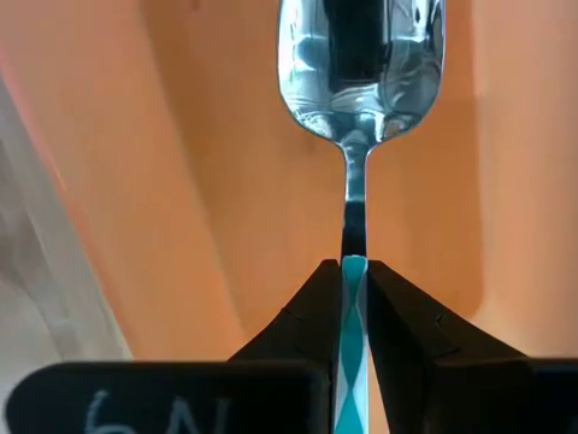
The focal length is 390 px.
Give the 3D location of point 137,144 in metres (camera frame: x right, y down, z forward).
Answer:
(-0.051, -0.025, 0.137)

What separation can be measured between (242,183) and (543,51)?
119mm

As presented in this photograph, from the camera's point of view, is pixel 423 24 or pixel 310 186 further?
pixel 310 186

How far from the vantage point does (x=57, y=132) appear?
0.13 metres

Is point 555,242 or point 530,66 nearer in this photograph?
point 530,66

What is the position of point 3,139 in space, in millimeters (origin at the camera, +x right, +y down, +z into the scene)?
(-92, -25, 134)

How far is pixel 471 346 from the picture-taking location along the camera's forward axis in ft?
0.20

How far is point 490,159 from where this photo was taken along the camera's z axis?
0.481 feet

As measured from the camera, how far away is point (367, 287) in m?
0.10

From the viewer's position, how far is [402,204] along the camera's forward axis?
0.15 metres

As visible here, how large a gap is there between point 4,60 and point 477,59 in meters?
0.15

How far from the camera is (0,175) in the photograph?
5.41 inches

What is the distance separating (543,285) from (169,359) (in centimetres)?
16.8

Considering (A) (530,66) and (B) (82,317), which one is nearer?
(A) (530,66)

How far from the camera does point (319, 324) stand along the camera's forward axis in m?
0.07

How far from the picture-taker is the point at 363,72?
0.10m

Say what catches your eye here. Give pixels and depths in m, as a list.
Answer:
- spoon (359, 60): 0.094 m

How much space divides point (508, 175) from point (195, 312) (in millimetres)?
137
